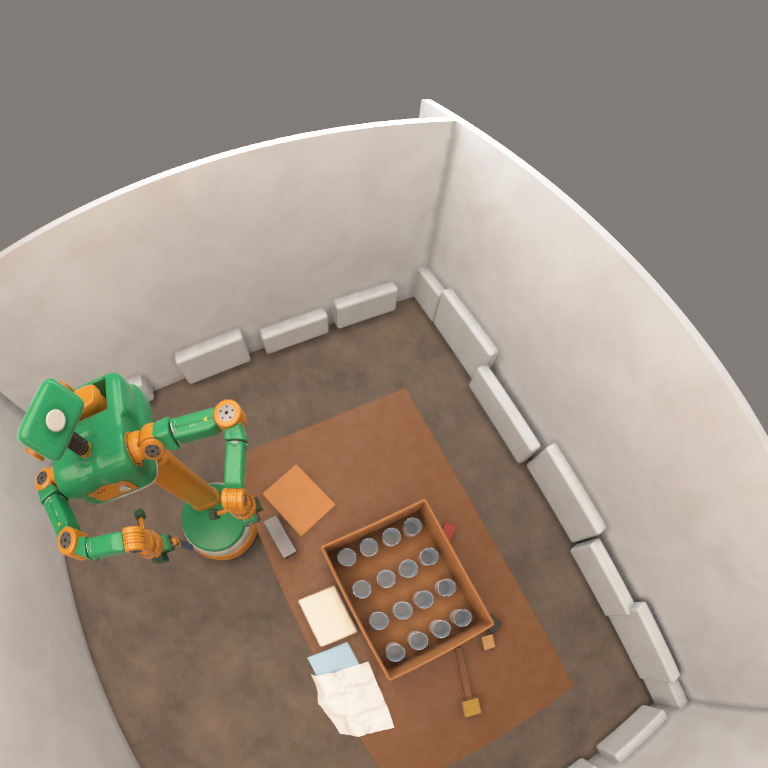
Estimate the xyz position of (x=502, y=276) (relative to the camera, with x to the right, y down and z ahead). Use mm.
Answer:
(605, -549, 1852)

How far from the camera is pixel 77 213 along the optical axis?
111.9cm

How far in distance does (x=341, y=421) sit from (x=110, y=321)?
1370 mm

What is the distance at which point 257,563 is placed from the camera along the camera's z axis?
5.858ft

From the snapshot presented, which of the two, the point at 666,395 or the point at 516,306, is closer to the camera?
the point at 666,395

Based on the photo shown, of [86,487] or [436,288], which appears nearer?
[86,487]

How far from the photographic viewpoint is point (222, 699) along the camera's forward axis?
1381 mm

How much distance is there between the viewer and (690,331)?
3.282 ft

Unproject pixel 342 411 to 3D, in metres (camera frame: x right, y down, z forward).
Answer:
(-0.245, 0.163, 2.265)

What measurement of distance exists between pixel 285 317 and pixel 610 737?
10.731 feet

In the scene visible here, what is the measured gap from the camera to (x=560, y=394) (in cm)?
176.3

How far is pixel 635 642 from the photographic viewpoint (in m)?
1.474

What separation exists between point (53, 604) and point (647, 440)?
119.55 inches

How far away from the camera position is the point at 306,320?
2348 millimetres

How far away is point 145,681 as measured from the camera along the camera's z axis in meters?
1.350

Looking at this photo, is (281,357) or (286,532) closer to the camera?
(286,532)

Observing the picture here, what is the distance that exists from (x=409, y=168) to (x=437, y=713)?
7.635ft

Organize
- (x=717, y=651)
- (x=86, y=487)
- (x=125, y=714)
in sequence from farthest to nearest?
(x=125, y=714) → (x=717, y=651) → (x=86, y=487)

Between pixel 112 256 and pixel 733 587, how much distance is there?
9.948 ft

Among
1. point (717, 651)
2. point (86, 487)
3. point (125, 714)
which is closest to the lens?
point (86, 487)

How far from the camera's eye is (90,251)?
128.1 cm

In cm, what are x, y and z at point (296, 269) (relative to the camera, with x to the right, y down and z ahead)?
(-48.5, -63.4, 203.4)

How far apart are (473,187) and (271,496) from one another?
1.698 metres
